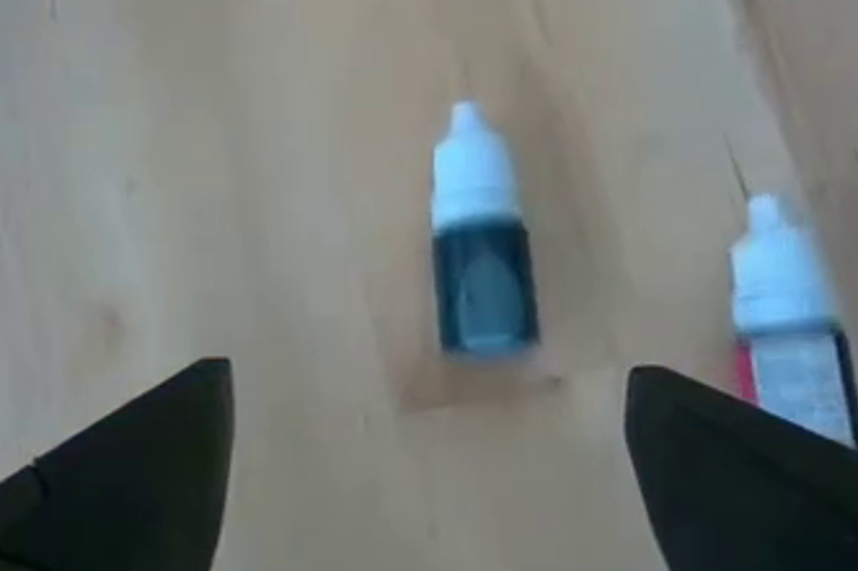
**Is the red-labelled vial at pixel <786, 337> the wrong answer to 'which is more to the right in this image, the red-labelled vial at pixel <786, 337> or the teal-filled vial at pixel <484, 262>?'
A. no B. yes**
A

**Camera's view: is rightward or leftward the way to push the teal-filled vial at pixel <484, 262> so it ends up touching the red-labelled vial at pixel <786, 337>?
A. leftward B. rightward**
B

